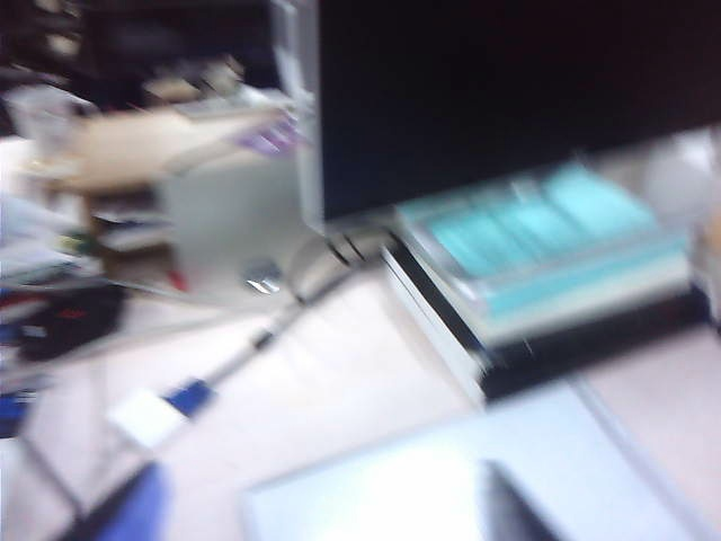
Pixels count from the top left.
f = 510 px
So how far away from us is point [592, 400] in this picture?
I'd say 486 millimetres.
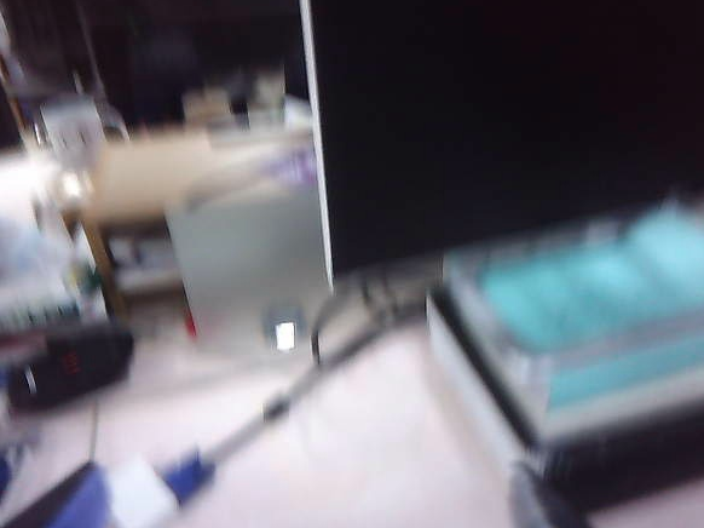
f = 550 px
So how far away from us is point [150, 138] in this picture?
I'd say 683 millimetres.
